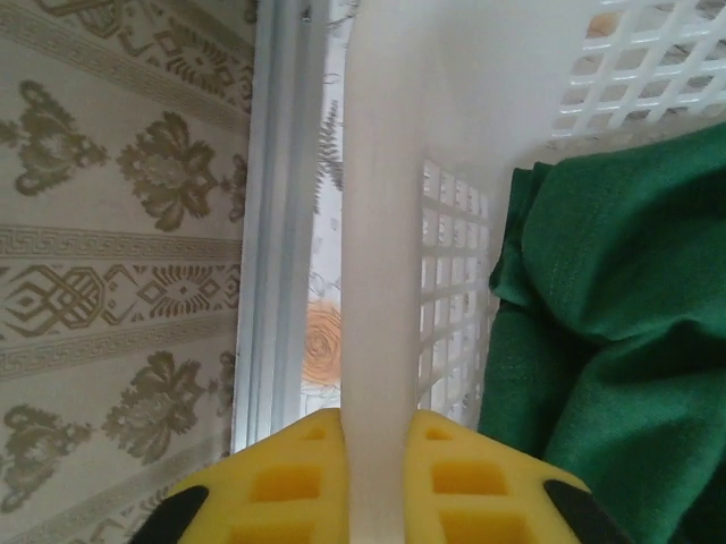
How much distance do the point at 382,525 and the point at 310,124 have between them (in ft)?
0.682

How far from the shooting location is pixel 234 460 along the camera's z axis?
71mm

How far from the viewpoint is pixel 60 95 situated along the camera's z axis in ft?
0.639

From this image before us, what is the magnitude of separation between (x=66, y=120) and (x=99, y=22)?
52 mm

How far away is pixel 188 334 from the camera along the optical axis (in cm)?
28.0

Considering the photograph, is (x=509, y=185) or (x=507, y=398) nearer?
(x=507, y=398)

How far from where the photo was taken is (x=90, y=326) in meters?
0.218

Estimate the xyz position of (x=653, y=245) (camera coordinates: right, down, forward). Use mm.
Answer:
(97, -9, 148)

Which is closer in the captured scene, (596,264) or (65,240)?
(596,264)

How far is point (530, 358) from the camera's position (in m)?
0.171

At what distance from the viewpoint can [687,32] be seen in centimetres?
14.0

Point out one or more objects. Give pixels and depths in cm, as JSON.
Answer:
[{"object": "basket", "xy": [380, 227], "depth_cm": 8.2}]

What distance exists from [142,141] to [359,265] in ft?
0.676

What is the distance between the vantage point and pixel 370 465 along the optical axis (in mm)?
80

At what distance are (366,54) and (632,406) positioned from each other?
13.3cm

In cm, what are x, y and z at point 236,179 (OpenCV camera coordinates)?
(-9.1, -6.5, 30.6)

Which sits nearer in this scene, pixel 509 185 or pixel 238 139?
pixel 509 185

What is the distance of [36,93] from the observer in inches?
7.33
